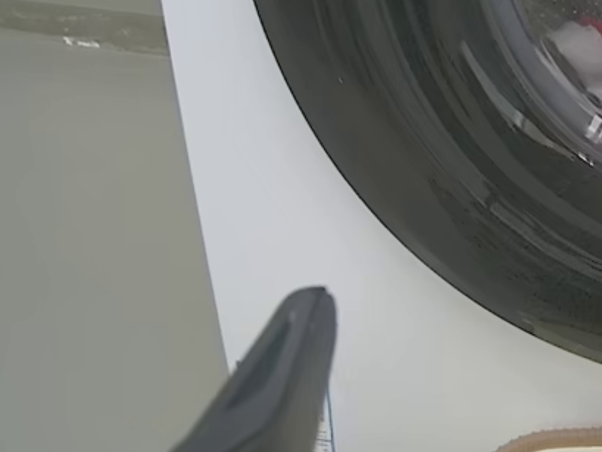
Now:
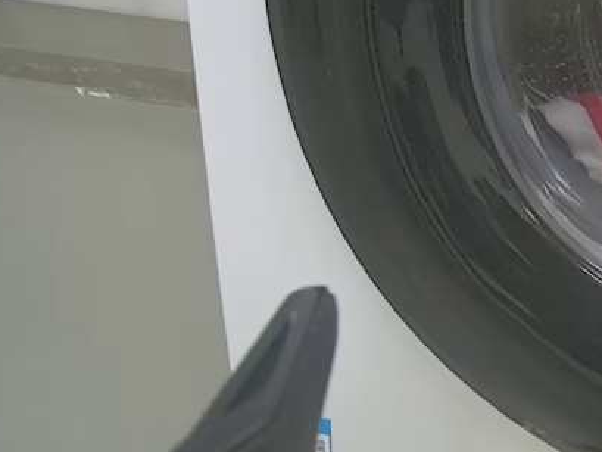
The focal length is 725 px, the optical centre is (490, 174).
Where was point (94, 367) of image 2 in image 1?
[88, 326]
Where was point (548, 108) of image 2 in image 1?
[559, 35]
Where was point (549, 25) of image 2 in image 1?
out of view
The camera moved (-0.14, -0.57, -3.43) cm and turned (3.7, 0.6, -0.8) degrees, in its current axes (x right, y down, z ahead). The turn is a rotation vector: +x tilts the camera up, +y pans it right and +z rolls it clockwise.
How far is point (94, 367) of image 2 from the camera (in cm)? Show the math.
In image 1: (88, 326)
Lens distortion: small
With the camera's turn undone = (88, 326) rotated by (-3.7, -0.6, 0.8) degrees = (69, 371)
Parallax in x = 69 - 94 = -25 px
Pixels from centre = 69 - 490 = -421 px
Depth = (focal length * move right - pixels from centre * move ahead) / parallax = (725 * (-0.14) - (-421) * (-3.43)) / (-25) = (-101.5 - 1444.03) / (-25) = -1545.53 / (-25) = 61.8 cm
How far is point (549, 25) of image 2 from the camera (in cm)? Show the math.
In image 1: out of view, so can't triangulate
Estimated depth ≈ 37.4 cm
